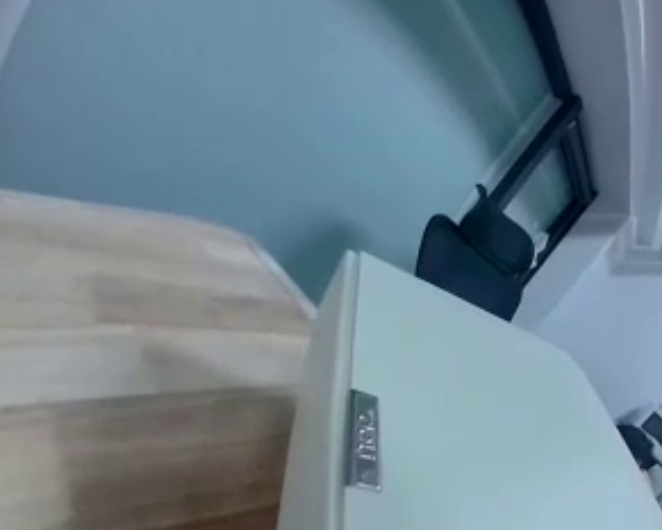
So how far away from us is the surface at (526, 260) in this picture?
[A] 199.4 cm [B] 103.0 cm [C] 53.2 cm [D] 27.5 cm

B

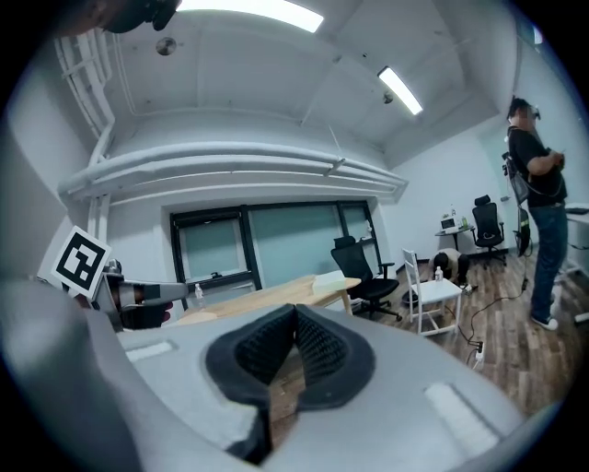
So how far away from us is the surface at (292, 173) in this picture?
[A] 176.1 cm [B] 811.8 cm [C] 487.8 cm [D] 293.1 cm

A

